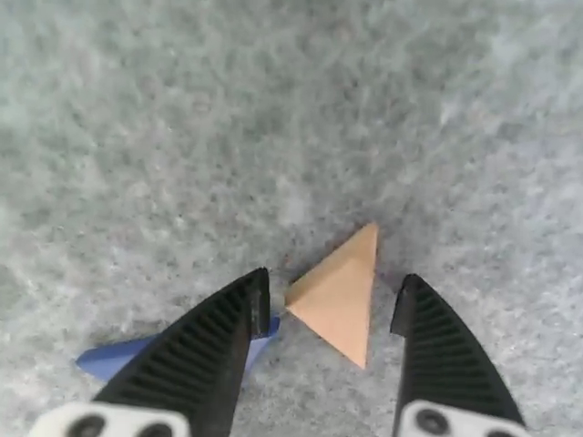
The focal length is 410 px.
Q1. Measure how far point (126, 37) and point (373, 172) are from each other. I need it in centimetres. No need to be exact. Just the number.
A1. 7

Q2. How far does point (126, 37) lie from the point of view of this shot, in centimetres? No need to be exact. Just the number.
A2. 10

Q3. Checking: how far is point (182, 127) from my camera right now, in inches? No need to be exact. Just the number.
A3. 4

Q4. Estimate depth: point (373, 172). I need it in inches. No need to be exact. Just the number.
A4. 4

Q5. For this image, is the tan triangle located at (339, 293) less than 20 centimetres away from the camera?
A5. Yes.

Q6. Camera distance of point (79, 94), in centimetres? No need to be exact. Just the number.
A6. 11

